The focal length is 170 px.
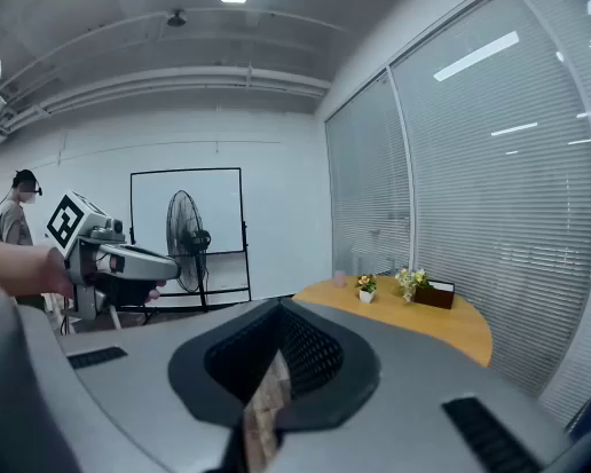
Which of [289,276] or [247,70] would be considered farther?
[289,276]

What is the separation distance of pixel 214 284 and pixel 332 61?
3.286 m

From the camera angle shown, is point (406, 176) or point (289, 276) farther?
point (289, 276)

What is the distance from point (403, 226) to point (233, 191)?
1.699 metres

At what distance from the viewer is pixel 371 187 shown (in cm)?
156.1

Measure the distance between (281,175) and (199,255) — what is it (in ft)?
4.751

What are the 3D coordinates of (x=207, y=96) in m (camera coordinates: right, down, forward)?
(-1.196, -1.906, 1.758)

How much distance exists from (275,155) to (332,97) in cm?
108.3

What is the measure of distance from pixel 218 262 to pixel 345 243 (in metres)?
1.578

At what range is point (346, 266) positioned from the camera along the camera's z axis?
2117 millimetres

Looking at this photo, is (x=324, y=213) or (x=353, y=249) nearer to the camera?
(x=353, y=249)

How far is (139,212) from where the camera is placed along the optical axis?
4.850 feet

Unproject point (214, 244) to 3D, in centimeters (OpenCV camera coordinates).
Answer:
(-89.4, 10.1, 181.2)

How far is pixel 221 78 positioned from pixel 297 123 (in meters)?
1.195

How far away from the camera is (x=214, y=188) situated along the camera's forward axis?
1.723 metres

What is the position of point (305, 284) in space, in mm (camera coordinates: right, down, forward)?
(142, 694, 2475)

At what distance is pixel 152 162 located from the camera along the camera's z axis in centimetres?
166.8

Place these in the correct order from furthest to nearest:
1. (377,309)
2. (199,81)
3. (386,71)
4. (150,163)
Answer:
1. (150,163)
2. (199,81)
3. (386,71)
4. (377,309)

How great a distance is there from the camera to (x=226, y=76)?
143.3cm

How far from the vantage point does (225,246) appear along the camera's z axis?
6.080 ft

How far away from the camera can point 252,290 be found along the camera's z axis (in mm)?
2251

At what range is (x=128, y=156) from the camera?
153.8 cm

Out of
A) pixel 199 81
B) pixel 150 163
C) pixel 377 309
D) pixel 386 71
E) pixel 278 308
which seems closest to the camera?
pixel 278 308
